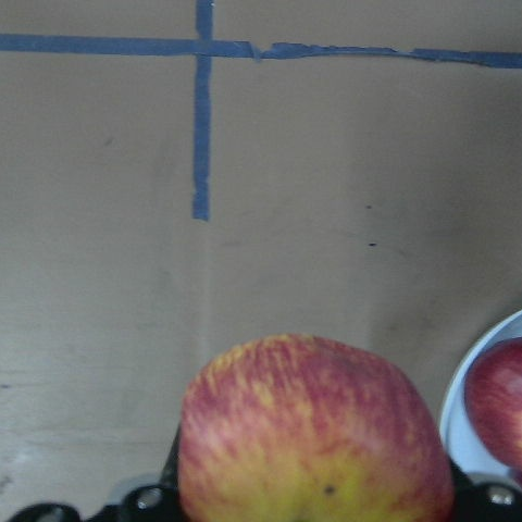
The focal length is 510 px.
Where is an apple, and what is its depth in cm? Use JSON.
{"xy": [305, 429], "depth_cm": 11.9}
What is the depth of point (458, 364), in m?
0.331
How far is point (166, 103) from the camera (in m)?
0.305
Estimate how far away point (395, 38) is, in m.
0.315
